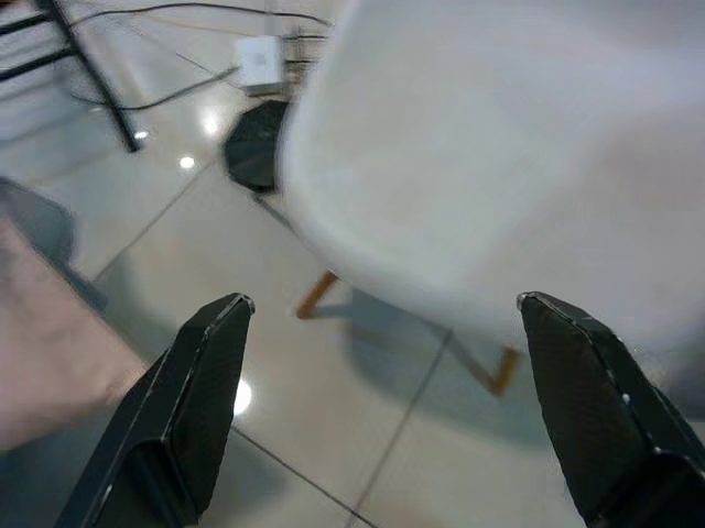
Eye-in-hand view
So how far is the shiny tiled floor at (199, 243) from the point at (272, 284), in inches? A rough figure will do.
Answer: 7
What's the camera's distance to the point at (139, 142), in inches? A rough figure will do.
Answer: 41
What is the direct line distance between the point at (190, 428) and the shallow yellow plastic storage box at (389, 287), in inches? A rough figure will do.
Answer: Shallow yellow plastic storage box not found.
